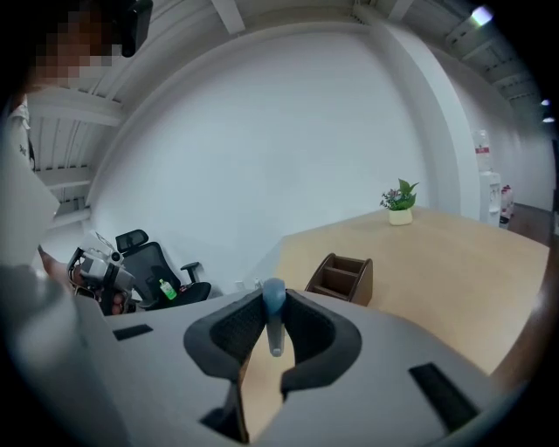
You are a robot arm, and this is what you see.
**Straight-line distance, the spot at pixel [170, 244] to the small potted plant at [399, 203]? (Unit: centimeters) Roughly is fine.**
That's roughly 181 centimeters.

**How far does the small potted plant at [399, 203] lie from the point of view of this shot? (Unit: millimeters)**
Around 484 millimeters.

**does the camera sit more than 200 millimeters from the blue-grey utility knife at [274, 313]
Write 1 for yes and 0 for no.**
0

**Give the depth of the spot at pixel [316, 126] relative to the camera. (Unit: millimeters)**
It's 747 millimeters away.

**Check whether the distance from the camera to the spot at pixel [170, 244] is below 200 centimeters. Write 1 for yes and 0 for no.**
1

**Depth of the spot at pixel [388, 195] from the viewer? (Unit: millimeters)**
Estimated at 532 millimeters.

